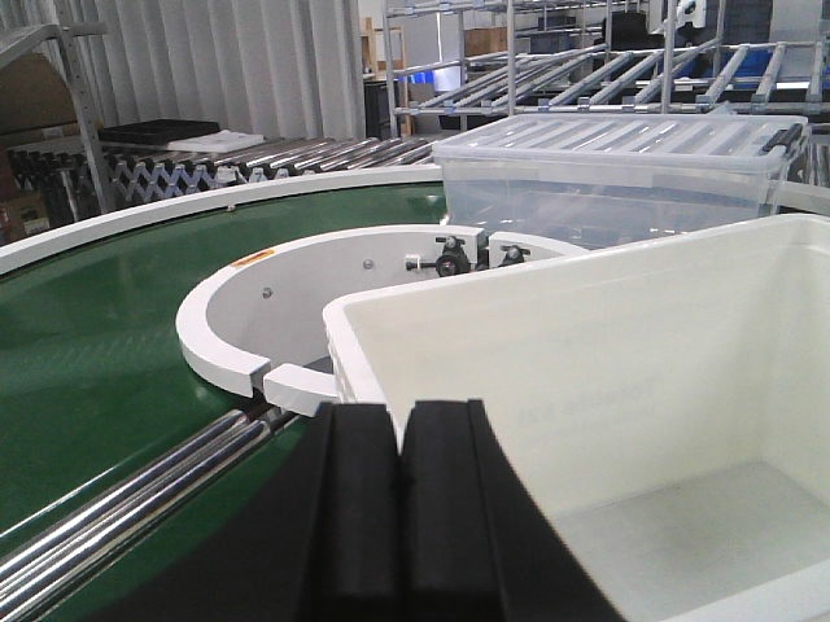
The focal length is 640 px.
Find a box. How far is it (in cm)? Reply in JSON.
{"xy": [592, 180], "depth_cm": 105.5}
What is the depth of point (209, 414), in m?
0.72
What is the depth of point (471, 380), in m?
0.45
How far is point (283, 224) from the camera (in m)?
1.41
